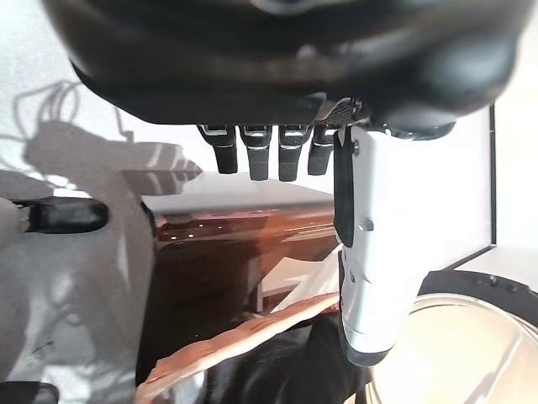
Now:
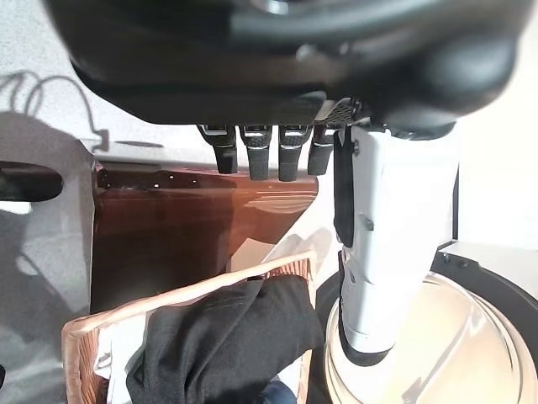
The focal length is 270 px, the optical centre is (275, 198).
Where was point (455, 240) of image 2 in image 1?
[493, 245]
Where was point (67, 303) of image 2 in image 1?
[115, 325]
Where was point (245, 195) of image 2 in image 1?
[287, 234]
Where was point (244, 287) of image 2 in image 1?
[293, 335]
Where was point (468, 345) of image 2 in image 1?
out of view
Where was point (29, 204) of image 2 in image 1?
[79, 235]
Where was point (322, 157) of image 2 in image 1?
on the gripper
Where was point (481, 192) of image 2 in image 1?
[521, 193]
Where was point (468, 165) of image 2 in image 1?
[506, 165]
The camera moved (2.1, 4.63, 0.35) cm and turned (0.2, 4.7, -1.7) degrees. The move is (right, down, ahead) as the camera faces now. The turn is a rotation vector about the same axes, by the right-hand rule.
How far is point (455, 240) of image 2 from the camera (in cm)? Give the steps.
Same point in image 1: (493, 245)
Lens distortion: small
With the camera's turn undone = (493, 245) rotated by (-0.2, -4.7, 1.7) degrees = (457, 249)
Parallax in y = 249 − 240 = 9 px, too small to triangulate
Estimated depth ≈ 143.8 cm
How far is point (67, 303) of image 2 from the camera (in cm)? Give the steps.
Same point in image 1: (115, 325)
Lens distortion: small
With the camera's turn undone = (115, 325) rotated by (-0.2, -4.7, 1.7) degrees = (79, 328)
Parallax in y = 328 − 303 = 25 px
Pixels from centre = 328 − 198 = 130 px
Depth = (focal length × move down − pixels from centre × move ahead) ÷ parallax = (270 × 4.63 − 130 × 0.35) ÷ 25 = (1250.1 − 45.5) ÷ 25 = 1204.6 ÷ 25 = 48.2 cm
